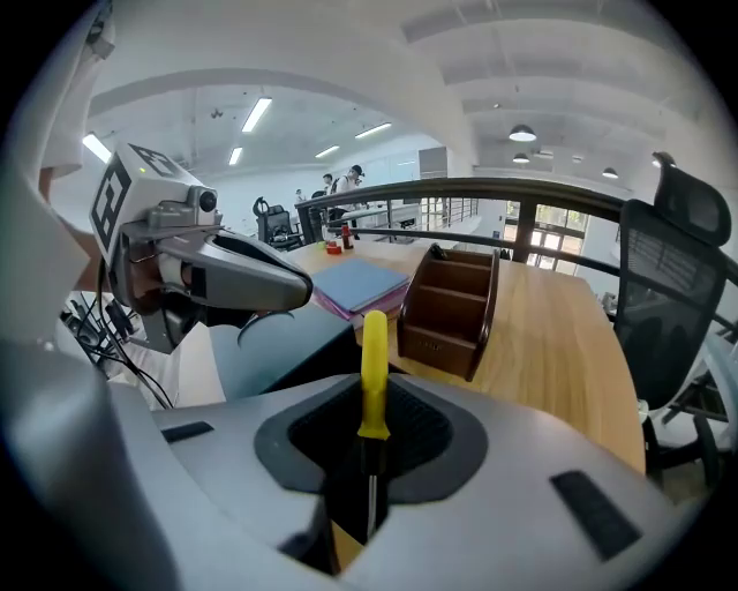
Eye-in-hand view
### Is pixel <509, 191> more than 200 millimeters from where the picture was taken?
Yes.

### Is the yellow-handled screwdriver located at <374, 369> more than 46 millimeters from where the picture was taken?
Yes.

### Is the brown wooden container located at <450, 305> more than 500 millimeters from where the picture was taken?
No.

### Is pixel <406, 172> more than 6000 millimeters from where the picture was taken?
No.

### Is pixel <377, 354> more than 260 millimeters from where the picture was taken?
No.

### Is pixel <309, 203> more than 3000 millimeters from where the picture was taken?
No.

